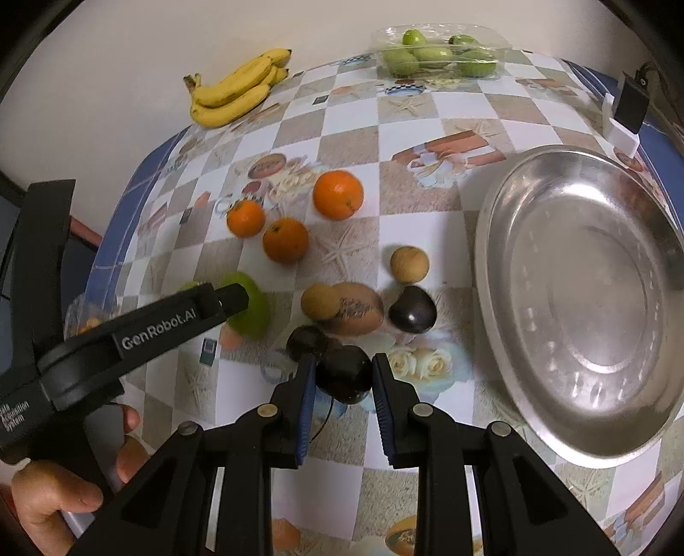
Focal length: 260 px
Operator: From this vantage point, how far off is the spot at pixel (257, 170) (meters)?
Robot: 0.273 m
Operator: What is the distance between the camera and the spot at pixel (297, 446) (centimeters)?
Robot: 6.5 cm
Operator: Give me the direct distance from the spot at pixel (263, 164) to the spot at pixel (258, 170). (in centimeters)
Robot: 1.0 cm
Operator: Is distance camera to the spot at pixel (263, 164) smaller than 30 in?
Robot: yes
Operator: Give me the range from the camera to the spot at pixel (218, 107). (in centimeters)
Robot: 34.7 cm
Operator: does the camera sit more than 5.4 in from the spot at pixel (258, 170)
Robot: yes
